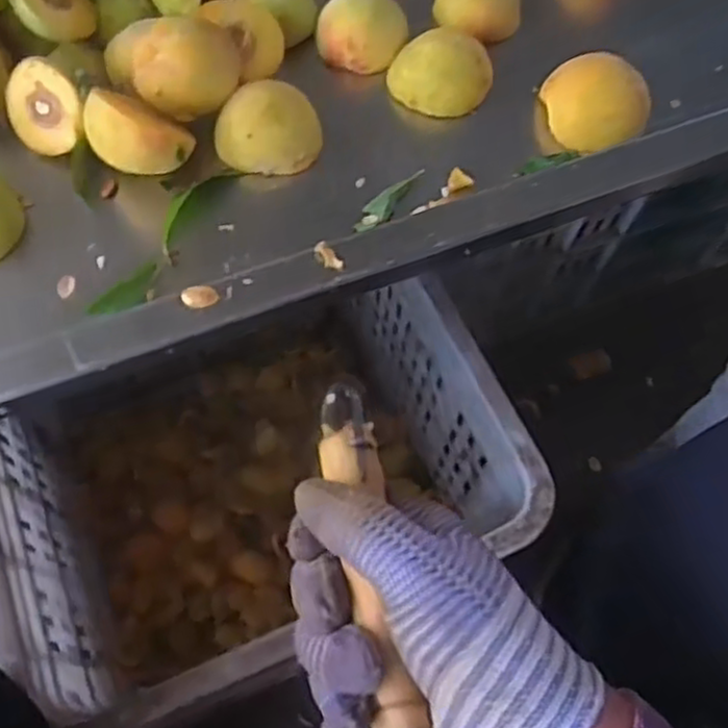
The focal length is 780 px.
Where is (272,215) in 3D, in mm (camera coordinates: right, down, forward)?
(-56, -92, 470)

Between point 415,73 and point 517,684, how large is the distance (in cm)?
36.6

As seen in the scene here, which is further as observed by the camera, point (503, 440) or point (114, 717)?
point (503, 440)

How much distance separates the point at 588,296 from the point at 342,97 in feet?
1.363

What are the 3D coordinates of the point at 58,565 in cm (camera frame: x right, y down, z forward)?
(-24.1, 15.8, 61.5)

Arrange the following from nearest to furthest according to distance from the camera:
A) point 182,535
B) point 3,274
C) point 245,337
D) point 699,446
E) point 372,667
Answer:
point 372,667
point 3,274
point 699,446
point 182,535
point 245,337

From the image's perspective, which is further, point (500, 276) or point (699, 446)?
point (500, 276)

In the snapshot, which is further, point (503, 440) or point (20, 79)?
point (503, 440)

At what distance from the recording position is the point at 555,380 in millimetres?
855

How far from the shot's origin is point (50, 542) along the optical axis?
0.611 m

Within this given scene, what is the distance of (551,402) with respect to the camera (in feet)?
2.802

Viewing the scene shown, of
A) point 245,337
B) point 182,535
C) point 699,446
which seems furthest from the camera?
point 245,337

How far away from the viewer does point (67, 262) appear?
0.445 metres

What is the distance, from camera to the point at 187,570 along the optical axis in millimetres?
712

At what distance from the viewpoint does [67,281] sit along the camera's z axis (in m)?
0.439

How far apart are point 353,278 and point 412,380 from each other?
0.313 m

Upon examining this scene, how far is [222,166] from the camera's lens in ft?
1.579

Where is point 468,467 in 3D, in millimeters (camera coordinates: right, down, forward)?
(85, 84, 648)

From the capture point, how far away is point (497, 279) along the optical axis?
29.28 inches

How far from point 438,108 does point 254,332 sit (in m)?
0.375

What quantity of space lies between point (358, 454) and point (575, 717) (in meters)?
0.119

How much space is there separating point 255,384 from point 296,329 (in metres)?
0.071

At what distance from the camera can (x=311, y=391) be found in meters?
0.814
